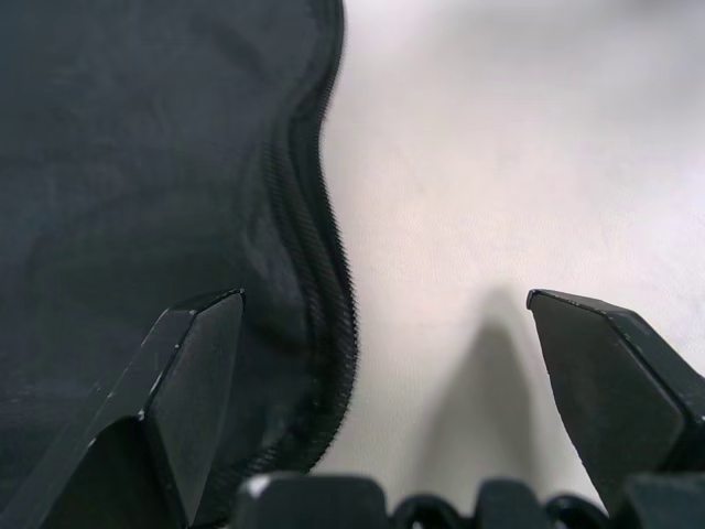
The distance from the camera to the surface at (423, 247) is 124 mm.
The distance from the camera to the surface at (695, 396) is 60 mm.
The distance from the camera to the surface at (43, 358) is 112 mm.
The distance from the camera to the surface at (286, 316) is 112 mm.
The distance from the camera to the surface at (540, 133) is 143 mm.
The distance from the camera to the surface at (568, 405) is 84 mm.
